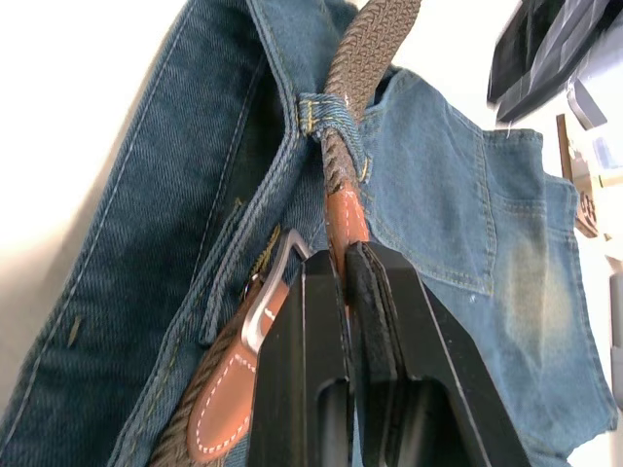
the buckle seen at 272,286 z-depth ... 11.8cm
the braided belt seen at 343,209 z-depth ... 10.0cm
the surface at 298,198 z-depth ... 14.2cm
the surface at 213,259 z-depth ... 13.1cm
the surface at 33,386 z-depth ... 10.3cm
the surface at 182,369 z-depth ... 11.3cm
